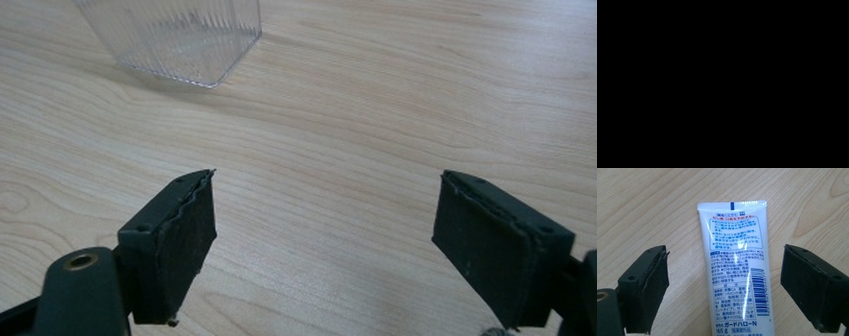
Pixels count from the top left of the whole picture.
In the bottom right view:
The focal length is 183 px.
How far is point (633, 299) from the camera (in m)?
0.07
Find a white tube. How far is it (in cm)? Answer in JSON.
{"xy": [740, 275], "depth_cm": 14.4}
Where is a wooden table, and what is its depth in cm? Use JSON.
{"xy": [613, 196], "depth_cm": 17.8}
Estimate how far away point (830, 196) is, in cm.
17.0
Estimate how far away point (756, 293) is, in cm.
14.1
